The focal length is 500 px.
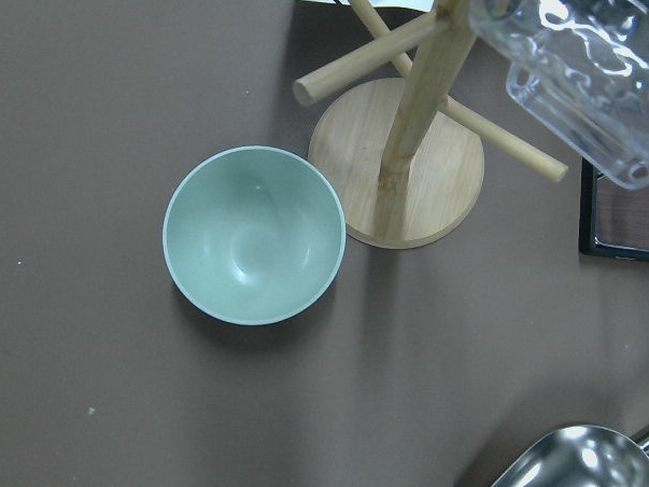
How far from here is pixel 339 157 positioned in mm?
425

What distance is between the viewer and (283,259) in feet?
1.338

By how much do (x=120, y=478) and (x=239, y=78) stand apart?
35.0 centimetres

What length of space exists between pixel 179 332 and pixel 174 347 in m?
0.013

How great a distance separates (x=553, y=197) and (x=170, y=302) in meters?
0.338

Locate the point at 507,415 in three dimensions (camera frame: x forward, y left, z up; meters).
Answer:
(0.398, -0.146, -0.137)

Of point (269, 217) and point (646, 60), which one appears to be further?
point (269, 217)

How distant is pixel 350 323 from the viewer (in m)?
0.410

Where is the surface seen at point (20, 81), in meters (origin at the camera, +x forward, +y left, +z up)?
(0.447, 0.275, 0.147)

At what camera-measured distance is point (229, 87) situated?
448 mm

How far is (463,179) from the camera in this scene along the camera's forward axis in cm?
42.2

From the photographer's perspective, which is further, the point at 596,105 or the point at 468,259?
the point at 468,259

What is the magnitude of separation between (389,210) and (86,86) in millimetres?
293

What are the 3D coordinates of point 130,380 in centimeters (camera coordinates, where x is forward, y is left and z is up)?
(40.0, 15.7, -11.1)

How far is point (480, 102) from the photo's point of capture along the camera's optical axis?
0.447 meters

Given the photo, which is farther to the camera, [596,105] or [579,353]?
[579,353]

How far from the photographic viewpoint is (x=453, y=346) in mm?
407

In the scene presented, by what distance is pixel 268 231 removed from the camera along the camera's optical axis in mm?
412

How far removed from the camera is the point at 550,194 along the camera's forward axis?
16.99 inches

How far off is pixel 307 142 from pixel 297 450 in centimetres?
25.7
